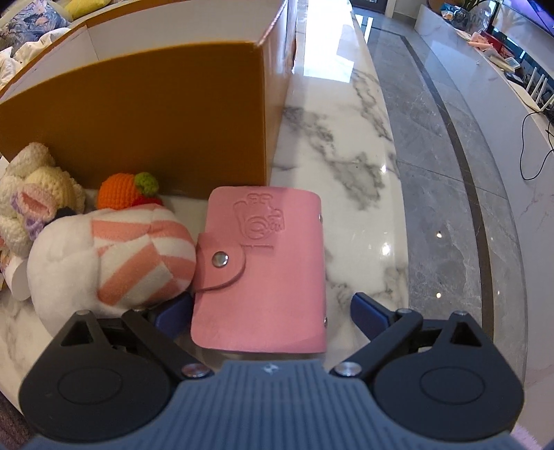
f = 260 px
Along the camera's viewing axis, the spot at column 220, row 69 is 0.097 metres out.
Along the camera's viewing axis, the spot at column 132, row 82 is 0.101 metres out.
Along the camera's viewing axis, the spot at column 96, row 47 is 0.231 metres out.
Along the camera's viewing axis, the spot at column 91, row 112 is 0.116 metres out.
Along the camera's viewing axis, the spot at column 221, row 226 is 0.132 metres out.
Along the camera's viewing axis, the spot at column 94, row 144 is 0.142 metres out.
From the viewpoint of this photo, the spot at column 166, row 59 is 0.091 metres away.
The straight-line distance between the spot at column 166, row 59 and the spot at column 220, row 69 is 0.026 metres.
